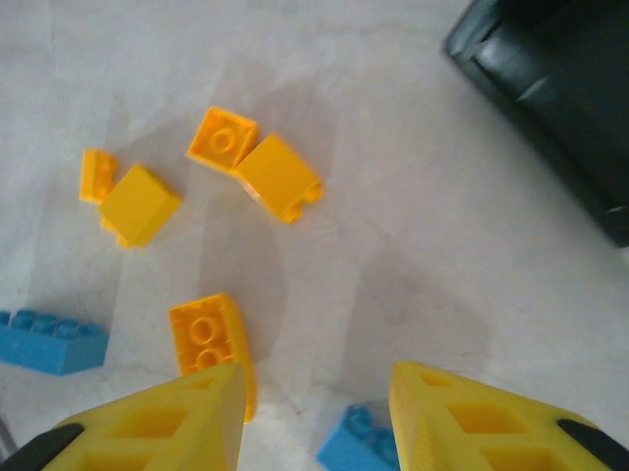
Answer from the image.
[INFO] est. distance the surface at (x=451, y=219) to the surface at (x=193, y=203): 147 mm
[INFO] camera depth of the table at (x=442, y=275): 196 mm
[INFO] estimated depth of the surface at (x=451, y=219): 198 mm
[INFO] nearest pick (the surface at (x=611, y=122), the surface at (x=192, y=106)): the surface at (x=611, y=122)
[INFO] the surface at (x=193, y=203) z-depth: 231 mm
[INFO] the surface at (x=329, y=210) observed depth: 213 mm
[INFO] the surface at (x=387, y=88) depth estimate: 215 mm
